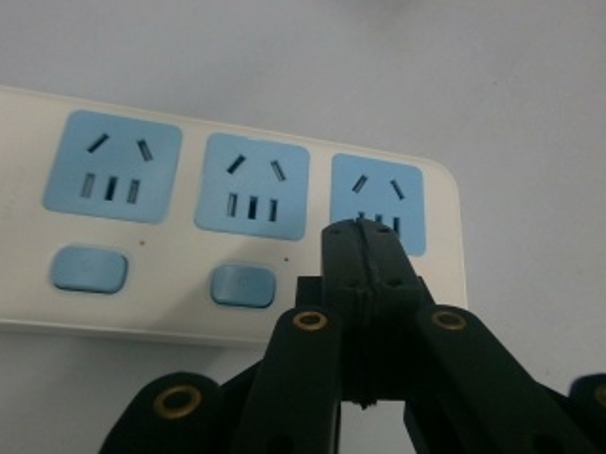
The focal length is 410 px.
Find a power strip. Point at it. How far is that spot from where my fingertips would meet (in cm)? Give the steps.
Where the fingertips would meet: pixel (351, 254), depth ≈ 11.4 cm
Power strip: pixel (120, 222), depth ≈ 11.9 cm
Ahead = object depth - fingertip depth = 11.9 - 11.4 = 0.5 cm
Right of the fingertips ≈ -6.6 cm
Down from the fingertips ≈ -0.9 cm
Distance = √(ahead² + right² + down²) = √(0.5² + (-6.6)² + (-0.9)²) = 6.7 cm
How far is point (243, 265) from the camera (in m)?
0.123
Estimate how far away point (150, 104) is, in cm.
16.7
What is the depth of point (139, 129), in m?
0.129
